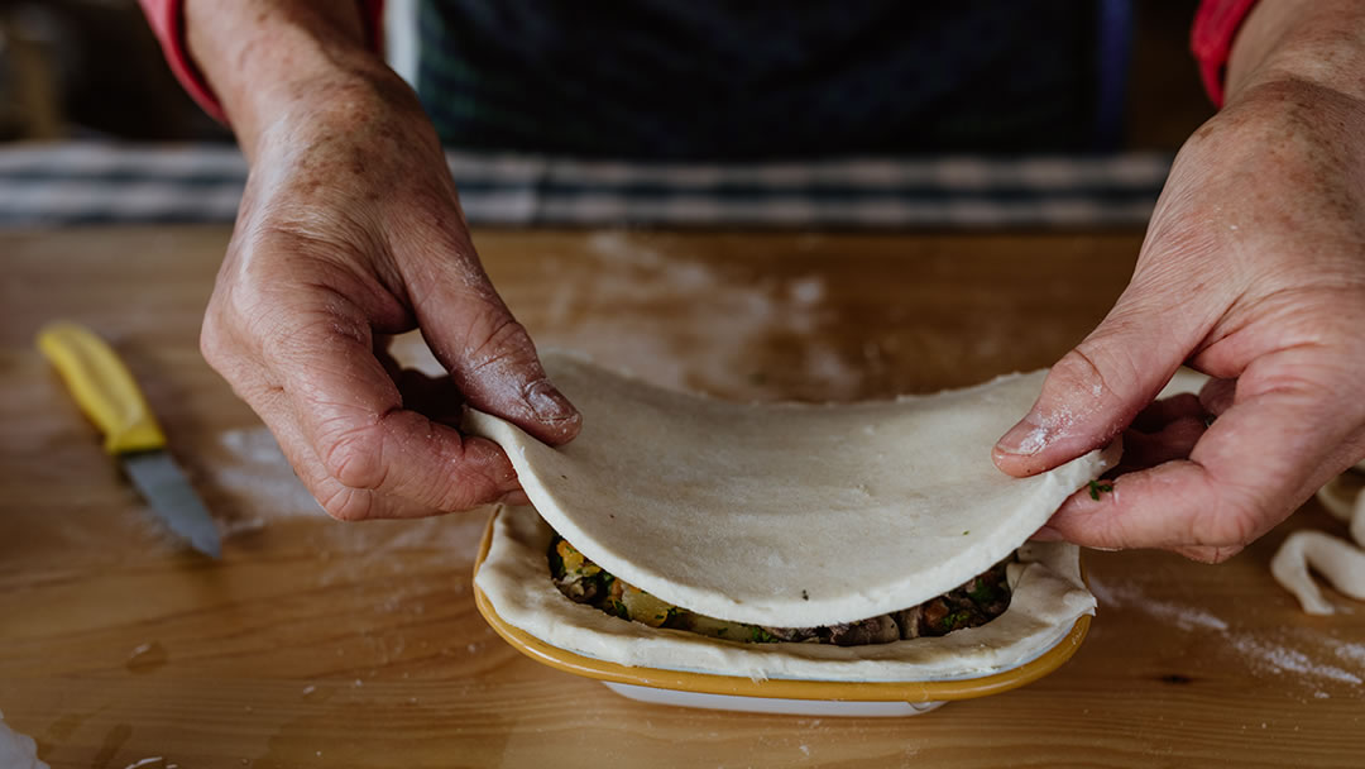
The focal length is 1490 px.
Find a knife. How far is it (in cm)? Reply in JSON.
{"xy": [129, 428], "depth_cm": 59.9}
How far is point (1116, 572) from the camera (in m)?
0.55
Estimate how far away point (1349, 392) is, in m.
0.42
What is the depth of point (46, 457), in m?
0.61
